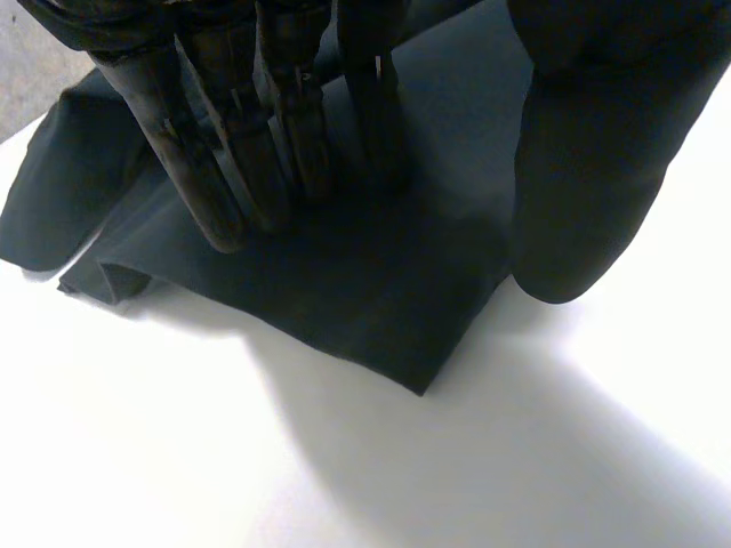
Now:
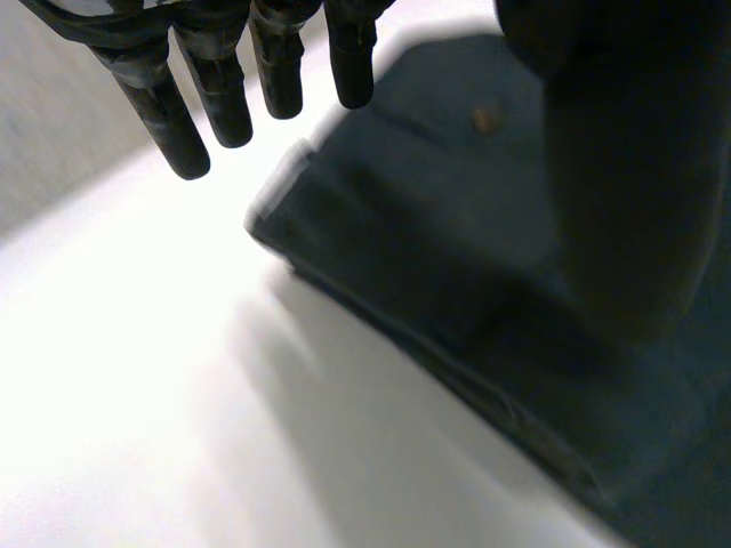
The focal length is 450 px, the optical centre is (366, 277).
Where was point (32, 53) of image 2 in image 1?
out of view
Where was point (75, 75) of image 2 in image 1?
out of view
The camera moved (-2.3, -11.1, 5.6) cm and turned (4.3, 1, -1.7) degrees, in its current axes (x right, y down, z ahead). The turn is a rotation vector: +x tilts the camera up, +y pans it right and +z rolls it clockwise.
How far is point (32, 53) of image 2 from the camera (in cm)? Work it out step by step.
Same point in image 1: out of view, so can't triangulate
Depth by eye ≈ 51.9 cm
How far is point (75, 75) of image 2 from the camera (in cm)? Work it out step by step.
Same point in image 1: out of view, so can't triangulate
Depth by eye ≈ 54.9 cm
